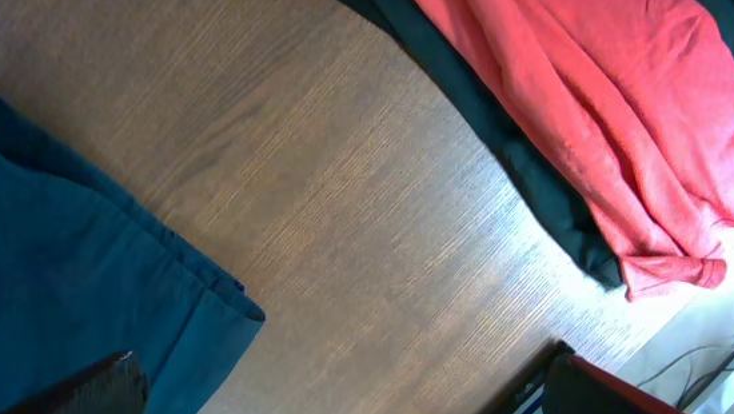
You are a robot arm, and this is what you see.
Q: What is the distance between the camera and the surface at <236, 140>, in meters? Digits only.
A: 0.329
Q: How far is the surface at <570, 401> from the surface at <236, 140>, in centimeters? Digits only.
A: 29.4
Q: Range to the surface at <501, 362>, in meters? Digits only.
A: 0.383
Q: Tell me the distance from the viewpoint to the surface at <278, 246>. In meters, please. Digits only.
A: 0.346
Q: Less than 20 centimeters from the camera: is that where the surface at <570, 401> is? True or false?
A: True.
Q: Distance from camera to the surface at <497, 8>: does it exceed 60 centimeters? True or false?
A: False.
